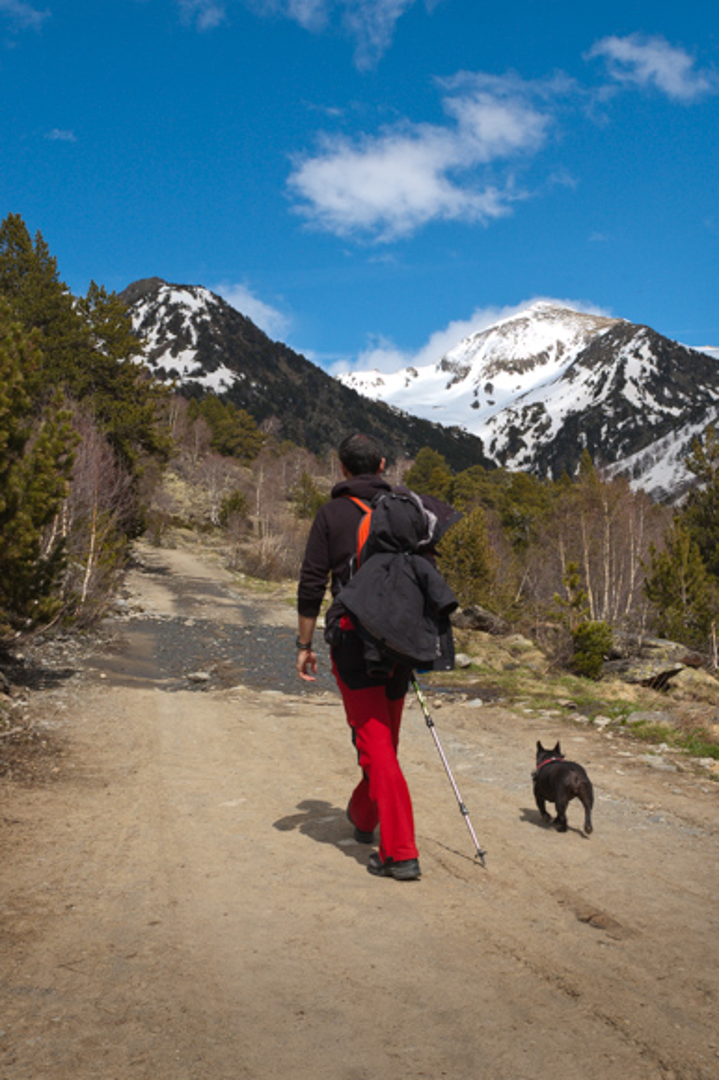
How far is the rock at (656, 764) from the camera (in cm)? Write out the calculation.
Endpoints: (637, 757), (676, 767)
Physical size ≈ 35.5 cm
Apparent size = √((676 - 637)² + (767 - 757)²) = 40 px
Focal length ≈ 720 px
Distance = focal length · physical size / apparent size = 720 · 35.5 / 40 = 639.0 cm
